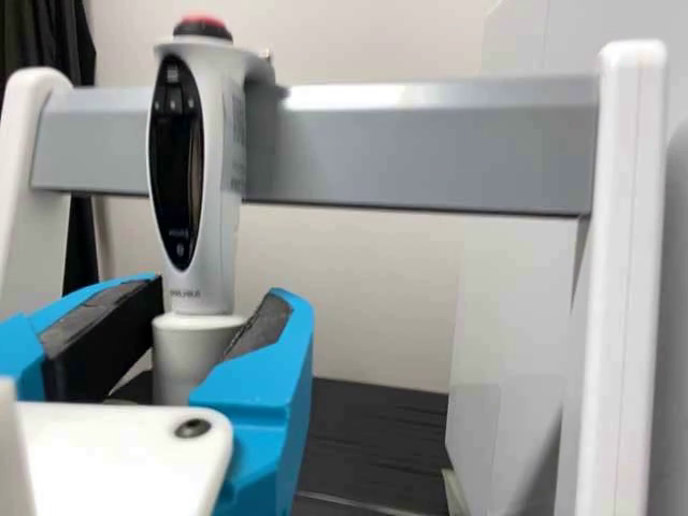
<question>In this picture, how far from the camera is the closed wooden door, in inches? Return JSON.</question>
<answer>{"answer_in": null}</answer>
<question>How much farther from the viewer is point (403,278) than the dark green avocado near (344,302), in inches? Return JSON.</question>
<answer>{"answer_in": null}</answer>
<question>At which pixel can you see a stand, and how far away, in inches? Return JSON.</question>
<answer>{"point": [430, 144], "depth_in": 7.0}</answer>
